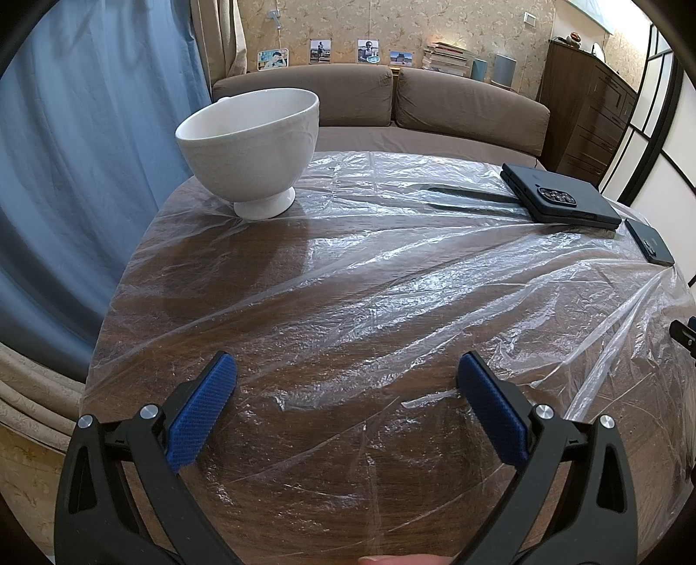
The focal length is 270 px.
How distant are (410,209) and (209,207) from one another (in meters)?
0.14

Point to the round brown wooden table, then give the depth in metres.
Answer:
(143, 243), 0.157 metres

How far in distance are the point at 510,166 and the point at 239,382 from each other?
0.27 meters

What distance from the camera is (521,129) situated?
43.52 inches

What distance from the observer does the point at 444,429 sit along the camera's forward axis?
9.5cm

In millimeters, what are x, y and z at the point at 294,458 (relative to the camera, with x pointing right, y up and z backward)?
(-20, -69, -89)

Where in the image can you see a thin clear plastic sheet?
(391, 279)

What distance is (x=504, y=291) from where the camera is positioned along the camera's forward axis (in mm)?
134

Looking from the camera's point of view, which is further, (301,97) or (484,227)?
(484,227)

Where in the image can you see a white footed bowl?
(250, 147)

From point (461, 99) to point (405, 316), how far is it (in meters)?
1.48

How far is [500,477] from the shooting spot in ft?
0.26

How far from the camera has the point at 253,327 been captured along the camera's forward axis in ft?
0.40

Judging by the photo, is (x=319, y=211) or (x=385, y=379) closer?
(x=385, y=379)

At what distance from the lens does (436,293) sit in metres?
0.13

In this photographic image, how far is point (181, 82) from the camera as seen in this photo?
0.79 meters

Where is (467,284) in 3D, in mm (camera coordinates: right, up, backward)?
(67, 0, -136)

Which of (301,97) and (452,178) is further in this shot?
(452,178)

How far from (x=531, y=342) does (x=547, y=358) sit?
14 mm

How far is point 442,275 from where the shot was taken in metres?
0.14
